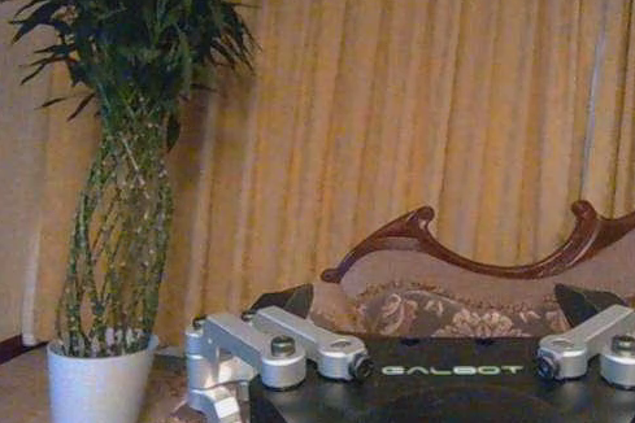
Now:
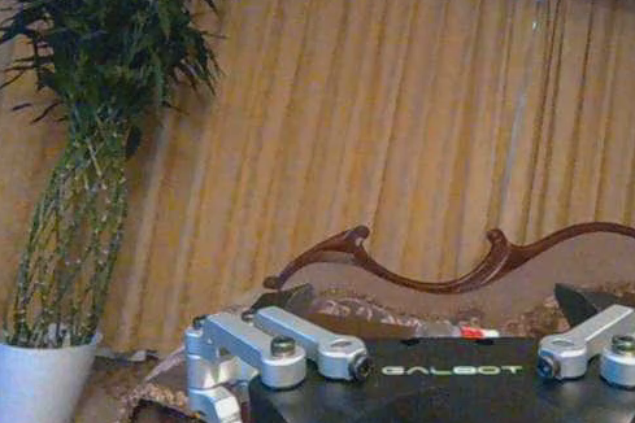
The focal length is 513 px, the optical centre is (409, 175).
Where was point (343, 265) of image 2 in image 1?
[407, 252]
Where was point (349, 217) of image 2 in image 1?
[413, 198]
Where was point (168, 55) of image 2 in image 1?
[198, 33]
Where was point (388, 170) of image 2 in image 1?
[452, 142]
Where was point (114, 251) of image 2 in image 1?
[162, 250]
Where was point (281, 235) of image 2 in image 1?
[340, 221]
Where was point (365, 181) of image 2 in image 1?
[426, 156]
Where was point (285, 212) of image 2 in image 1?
[342, 196]
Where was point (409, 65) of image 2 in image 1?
[467, 21]
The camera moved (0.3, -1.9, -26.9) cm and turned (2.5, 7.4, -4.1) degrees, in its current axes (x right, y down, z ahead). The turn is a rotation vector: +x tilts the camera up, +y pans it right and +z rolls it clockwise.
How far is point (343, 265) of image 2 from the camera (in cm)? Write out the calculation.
Same point in image 1: (407, 252)
Lens distortion: small
Corrected for the turn = (407, 252) rotated by (-2.5, -7.4, 4.1) degrees = (334, 273)
Disparity in x = 334 − 343 = -9 px, too small to triangulate
Depth by eye ≈ 201.0 cm
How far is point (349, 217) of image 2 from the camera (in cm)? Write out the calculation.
Same point in image 1: (413, 198)
Lens distortion: small
Corrected for the turn = (413, 198) rotated by (-2.5, -7.4, 4.1) degrees = (344, 219)
Disparity in x = 344 − 349 = -5 px, too small to triangulate
Depth by eye ≈ 255.3 cm
